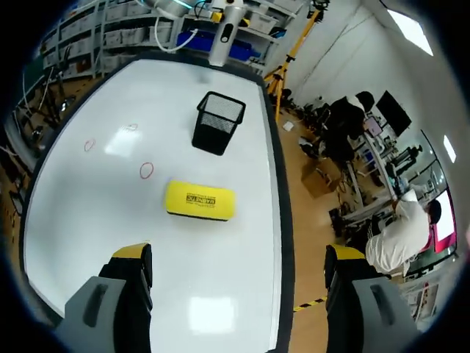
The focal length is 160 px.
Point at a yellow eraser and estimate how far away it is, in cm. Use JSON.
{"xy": [192, 200], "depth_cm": 22.8}
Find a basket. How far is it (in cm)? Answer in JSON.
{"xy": [221, 117], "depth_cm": 23.5}
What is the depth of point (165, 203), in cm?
21.3
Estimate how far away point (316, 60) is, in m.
1.652
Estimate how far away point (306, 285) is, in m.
1.024
